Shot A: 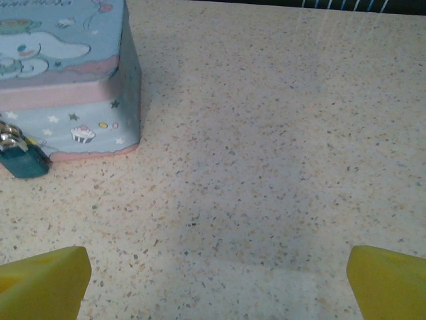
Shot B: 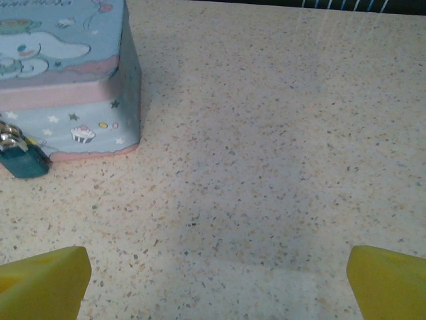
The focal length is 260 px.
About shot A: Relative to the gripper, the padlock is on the left.
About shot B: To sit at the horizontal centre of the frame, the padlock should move right.
